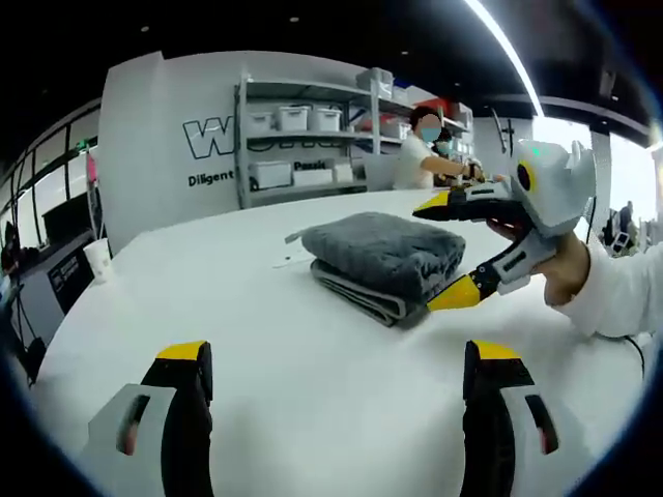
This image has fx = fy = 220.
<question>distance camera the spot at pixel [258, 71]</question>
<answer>Approx. 1.92 metres</answer>
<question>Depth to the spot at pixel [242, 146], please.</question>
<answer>Approx. 1.62 metres</answer>
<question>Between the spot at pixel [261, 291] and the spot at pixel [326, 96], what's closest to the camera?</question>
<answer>The spot at pixel [261, 291]</answer>
